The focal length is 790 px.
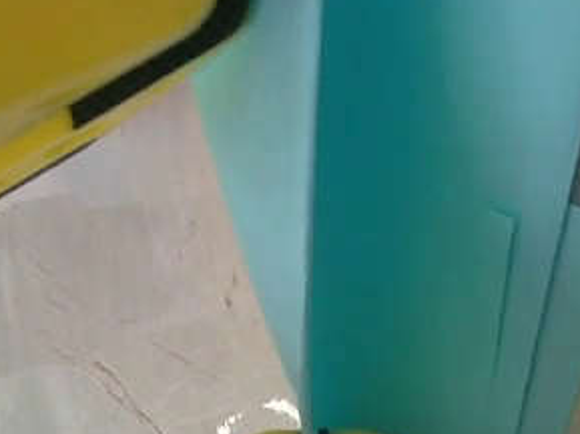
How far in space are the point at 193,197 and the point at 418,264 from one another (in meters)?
0.05

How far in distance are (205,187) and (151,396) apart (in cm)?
4.4

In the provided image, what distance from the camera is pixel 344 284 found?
0.10m

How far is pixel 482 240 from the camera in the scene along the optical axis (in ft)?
0.27

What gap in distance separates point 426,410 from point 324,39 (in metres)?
0.04

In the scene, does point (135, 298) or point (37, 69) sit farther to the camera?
point (135, 298)

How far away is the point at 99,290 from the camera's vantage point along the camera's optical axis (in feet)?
0.51

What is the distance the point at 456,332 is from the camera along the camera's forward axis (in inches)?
3.37

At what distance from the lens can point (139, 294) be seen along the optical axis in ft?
0.46

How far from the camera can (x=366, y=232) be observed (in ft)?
0.31

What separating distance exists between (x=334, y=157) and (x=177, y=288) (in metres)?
0.05

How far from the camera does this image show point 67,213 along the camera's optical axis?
16.2 cm

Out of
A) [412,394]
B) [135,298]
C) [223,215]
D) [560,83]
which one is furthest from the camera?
[135,298]

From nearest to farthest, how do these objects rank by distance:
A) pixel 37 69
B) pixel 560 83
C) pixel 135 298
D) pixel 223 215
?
1. pixel 37 69
2. pixel 560 83
3. pixel 223 215
4. pixel 135 298

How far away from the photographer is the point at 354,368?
99 mm

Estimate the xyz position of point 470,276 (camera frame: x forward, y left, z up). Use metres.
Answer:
(0.083, -0.019, -0.006)

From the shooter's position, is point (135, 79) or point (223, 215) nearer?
point (135, 79)

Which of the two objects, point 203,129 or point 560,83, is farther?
point 203,129

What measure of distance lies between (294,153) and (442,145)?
2.6cm

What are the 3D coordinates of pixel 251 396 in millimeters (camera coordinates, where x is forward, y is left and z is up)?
(118, 6, -26)

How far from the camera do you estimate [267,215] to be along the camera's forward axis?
0.360 feet

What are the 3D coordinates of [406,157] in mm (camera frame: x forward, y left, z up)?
(87, -13, 7)

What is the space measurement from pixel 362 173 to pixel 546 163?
0.03 metres
